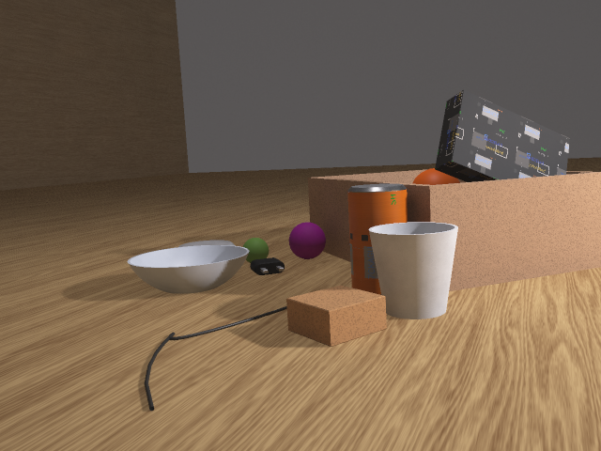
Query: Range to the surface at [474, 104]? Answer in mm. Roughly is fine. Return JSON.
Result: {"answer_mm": 695}
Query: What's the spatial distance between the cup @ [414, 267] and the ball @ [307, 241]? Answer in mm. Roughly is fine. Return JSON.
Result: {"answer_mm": 331}
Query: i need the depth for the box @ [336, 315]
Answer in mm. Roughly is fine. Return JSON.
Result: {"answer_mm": 474}
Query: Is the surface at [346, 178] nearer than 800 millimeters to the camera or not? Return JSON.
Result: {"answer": false}
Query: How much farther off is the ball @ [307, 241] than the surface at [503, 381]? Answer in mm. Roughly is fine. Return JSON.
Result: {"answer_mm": 453}
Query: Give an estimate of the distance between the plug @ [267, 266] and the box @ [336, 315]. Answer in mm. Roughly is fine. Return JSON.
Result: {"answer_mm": 305}
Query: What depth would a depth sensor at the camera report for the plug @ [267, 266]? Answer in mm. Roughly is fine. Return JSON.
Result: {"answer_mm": 769}
